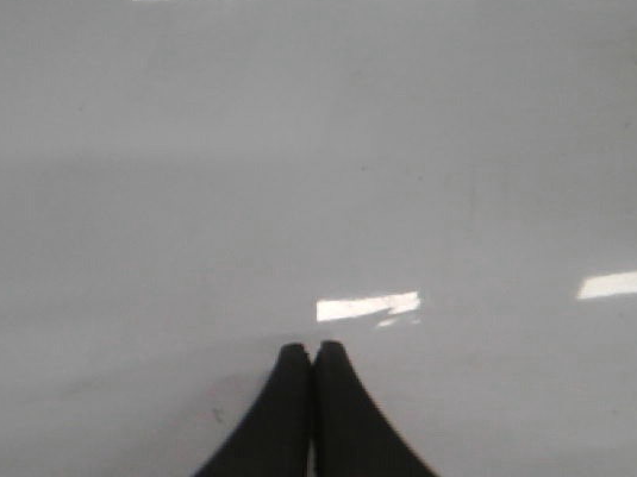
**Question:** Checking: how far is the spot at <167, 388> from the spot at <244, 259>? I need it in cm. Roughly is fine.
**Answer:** 3 centimeters

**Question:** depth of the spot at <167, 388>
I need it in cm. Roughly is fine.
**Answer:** 13 centimeters

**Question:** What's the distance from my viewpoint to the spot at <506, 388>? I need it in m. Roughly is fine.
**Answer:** 0.13 meters

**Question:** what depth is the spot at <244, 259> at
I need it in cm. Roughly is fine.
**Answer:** 13 centimeters

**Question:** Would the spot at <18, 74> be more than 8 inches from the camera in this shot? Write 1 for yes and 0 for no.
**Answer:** 0

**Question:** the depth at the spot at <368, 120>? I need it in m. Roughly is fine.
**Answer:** 0.14 meters

